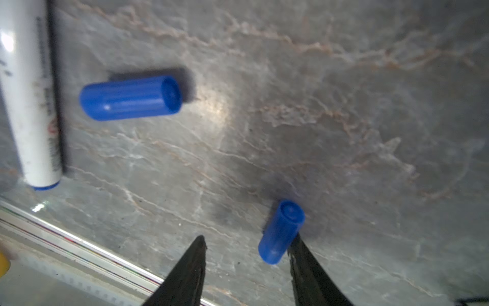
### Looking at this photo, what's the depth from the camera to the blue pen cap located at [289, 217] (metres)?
0.081 m

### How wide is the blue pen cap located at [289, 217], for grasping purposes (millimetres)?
13 mm

